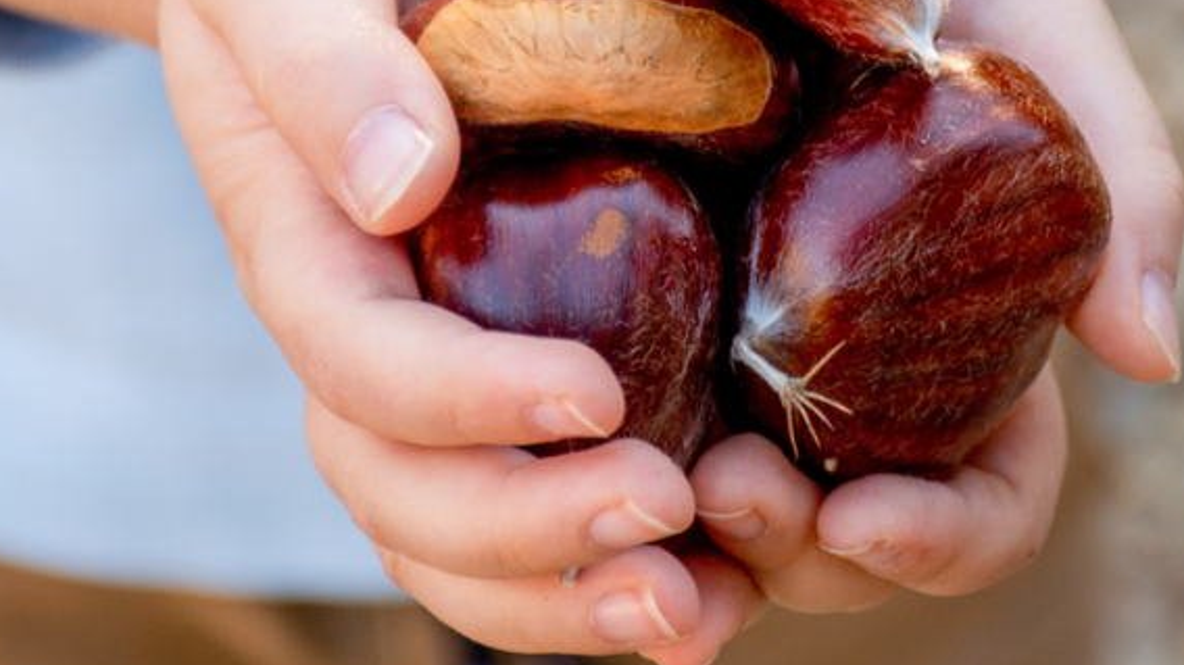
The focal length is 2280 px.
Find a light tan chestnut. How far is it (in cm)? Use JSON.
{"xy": [605, 59], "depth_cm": 17.4}
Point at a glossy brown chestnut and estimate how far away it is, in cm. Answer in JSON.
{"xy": [916, 267], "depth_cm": 17.3}
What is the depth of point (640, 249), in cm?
17.0
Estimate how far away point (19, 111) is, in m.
0.236
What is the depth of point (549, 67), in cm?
17.3
